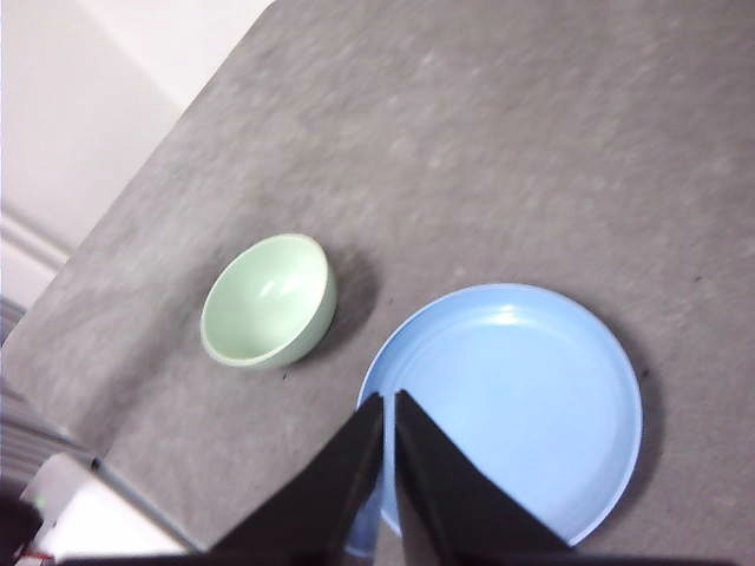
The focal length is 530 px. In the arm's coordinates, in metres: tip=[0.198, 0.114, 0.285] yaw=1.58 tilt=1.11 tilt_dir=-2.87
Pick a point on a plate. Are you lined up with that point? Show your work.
Plate: at (519, 401)
Spot straight below the gripper: below the image
Error right in the image ≈ -0.024 m
Error up in the image ≈ 0.118 m
Image right, in the arm's axes = (cos(yaw), sin(yaw)) = (cos(1.58), sin(1.58)) = (-0.009, 1.000)
Image up, in the arm's axes = (-sin(yaw), cos(yaw)) = (-1.000, -0.009)
Move = error right · image right + error up · image up = -0.024 · (-0.009, 1.000) + 0.118 · (-1.000, -0.009) = (-0.118, -0.025) m
Goal = tip + move = (0.198, 0.114) + (-0.118, -0.025) = (0.080, 0.089) m
Distance to move = √((-0.118)² + (-0.025)²) = 0.121 m
Lined up (within 0.02 m)? 0.121 ≥ 0.02, so no
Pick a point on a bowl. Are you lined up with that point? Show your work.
Bowl: at (269, 301)
Spot straight below the gripper: below the image
Error right in the image ≈ -0.260 m
Error up in the image ≈ 0.275 m
Image right, in the arm's axes = (cos(yaw), sin(yaw)) = (cos(1.58), sin(1.58)) = (-0.009, 1.000)
Image up, in the arm's axes = (-sin(yaw), cos(yaw)) = (-1.000, -0.009)
Move = error right · image right + error up · image up = -0.260 · (-0.009, 1.000) + 0.275 · (-1.000, -0.009) = (-0.273, -0.262) m
Goal = tip + move = (0.198, 0.114) + (-0.273, -0.262) = (-0.075, -0.148) m
Distance to move = √((-0.273)² + (-0.262)²) = 0.378 m
Lined up (within 0.02 m)? 0.378 ≥ 0.02, so no
